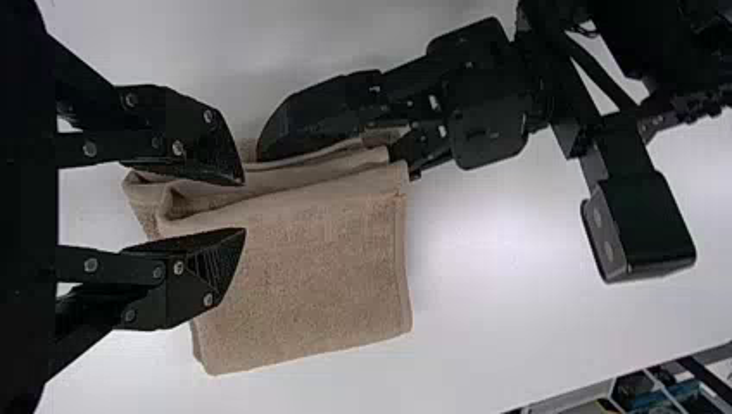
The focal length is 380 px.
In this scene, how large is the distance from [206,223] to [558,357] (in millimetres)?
494

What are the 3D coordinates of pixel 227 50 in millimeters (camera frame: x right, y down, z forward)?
(-98, -104, 251)

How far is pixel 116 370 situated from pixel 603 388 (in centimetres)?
238.6

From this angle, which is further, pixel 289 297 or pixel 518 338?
pixel 518 338

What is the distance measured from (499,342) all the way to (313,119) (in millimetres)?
388

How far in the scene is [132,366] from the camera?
34.6cm

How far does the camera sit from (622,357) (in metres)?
0.549

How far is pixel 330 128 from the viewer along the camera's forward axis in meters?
0.213

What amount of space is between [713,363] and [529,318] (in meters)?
2.710

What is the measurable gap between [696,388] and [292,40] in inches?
114.17

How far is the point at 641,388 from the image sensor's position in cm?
217.3

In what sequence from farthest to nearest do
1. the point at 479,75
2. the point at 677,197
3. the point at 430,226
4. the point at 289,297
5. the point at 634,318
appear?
the point at 634,318, the point at 677,197, the point at 430,226, the point at 289,297, the point at 479,75

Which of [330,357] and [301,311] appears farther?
[330,357]

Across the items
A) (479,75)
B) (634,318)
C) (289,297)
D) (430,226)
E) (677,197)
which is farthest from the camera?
(634,318)

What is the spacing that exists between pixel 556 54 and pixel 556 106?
0.091ft

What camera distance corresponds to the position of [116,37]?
0.233 metres

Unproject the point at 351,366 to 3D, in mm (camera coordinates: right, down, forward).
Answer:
(-23, 180, 418)

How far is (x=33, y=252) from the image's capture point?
95 millimetres

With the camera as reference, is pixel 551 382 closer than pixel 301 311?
No

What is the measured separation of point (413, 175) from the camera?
0.285 m

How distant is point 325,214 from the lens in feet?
0.923

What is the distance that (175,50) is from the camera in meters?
0.244

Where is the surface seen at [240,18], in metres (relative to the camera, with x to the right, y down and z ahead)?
(-0.086, -0.123, 0.245)
